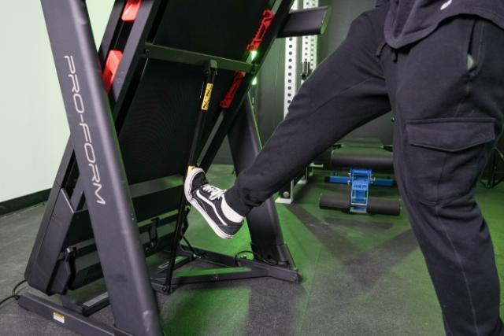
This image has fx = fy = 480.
**Please report the distance between the lens and the red accent on treadmill at (111,68). Use feet.**
5.1 ft

**is the shoe sole further away than 3 ft from cam**
Yes

**Check if the cargo pocket on pants is closer to camera than the black metal support bar at (192,160).**
Yes

